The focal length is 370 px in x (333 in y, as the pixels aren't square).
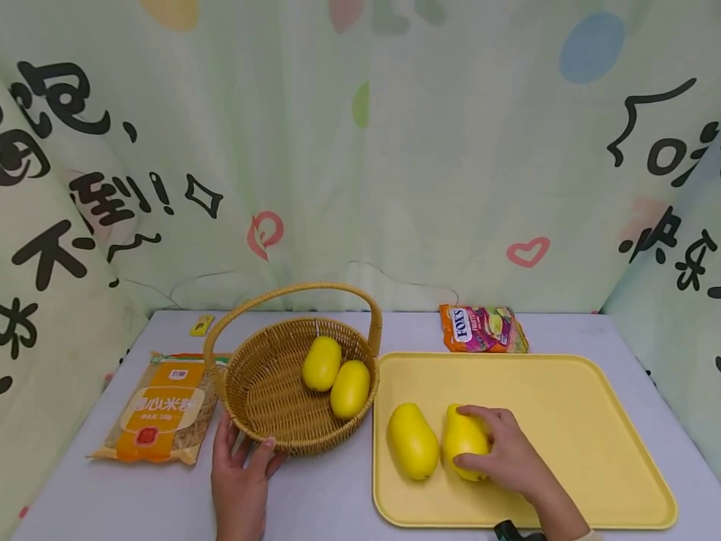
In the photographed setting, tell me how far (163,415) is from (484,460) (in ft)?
1.60

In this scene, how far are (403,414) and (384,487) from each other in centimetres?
11.1

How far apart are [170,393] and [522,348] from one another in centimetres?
64.6

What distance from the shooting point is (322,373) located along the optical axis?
626 millimetres

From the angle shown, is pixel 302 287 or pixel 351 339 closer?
pixel 302 287

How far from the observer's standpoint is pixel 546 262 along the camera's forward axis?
0.71m

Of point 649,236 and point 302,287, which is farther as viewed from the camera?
point 649,236

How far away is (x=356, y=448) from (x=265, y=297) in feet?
1.07

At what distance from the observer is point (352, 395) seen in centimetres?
59.3

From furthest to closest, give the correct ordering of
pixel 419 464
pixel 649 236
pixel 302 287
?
1. pixel 649 236
2. pixel 419 464
3. pixel 302 287

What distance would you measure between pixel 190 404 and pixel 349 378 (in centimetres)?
26.1

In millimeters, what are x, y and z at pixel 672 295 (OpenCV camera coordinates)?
(560, 51, 635)

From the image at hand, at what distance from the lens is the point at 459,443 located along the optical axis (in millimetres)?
534

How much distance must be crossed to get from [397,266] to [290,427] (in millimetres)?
374

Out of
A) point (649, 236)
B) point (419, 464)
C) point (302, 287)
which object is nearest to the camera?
point (302, 287)

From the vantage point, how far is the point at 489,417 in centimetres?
53.1

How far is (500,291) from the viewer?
2.538ft

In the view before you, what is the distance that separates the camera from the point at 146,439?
56.3 cm

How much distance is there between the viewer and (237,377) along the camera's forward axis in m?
0.64

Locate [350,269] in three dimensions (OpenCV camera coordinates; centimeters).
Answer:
(-2.1, -0.2, 74.5)

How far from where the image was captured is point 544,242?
683 mm

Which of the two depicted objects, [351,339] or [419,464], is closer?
[419,464]

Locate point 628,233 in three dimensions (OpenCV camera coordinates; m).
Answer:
(0.494, -0.075, 0.656)
